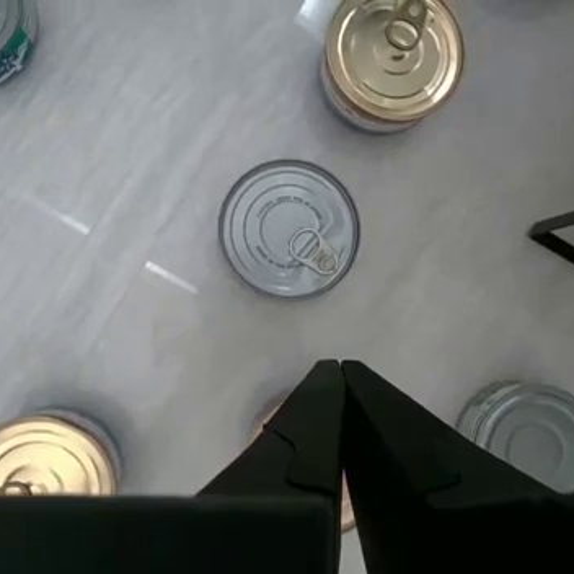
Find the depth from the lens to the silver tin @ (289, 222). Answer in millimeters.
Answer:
~319 millimeters.
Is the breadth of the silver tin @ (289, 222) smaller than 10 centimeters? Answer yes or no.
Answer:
Yes.
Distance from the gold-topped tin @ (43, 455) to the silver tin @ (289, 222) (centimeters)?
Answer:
~19.2 centimeters.
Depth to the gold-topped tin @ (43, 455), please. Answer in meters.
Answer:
~0.290 meters.
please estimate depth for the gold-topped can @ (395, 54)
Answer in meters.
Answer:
~0.319 meters.
